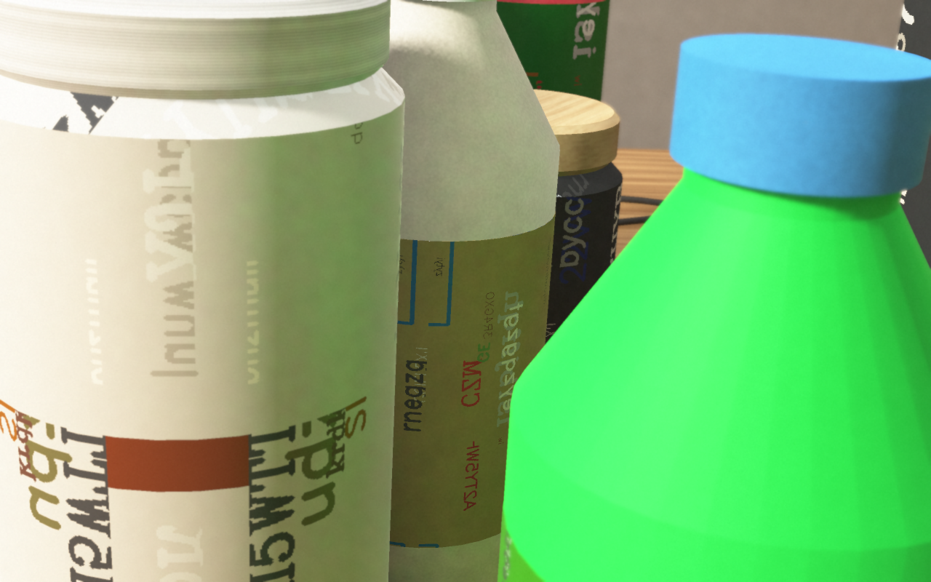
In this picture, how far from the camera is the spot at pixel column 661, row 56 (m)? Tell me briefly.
Somewhere near 3.787 m.
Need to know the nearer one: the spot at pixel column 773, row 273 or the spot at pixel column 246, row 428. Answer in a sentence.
The spot at pixel column 773, row 273 is closest.
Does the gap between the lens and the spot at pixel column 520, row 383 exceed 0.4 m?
nope
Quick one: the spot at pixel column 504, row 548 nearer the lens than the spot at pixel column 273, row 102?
yep
